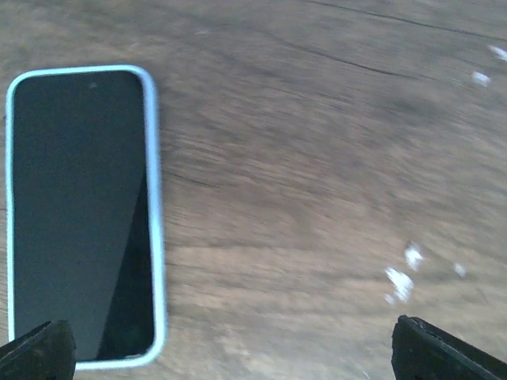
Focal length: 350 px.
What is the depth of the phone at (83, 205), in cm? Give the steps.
Real size ≈ 15.2 cm
Edge pixels: (80, 67), (88, 368)
Size in the image = √((88 - 80)² + (368 - 67)²) = 301 px
Depth = focal length · real size / size in the image = 350 · 15.2 / 301 = 17.7 cm
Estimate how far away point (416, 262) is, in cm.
18.0
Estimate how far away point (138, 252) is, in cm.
17.0
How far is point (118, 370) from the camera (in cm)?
17.7
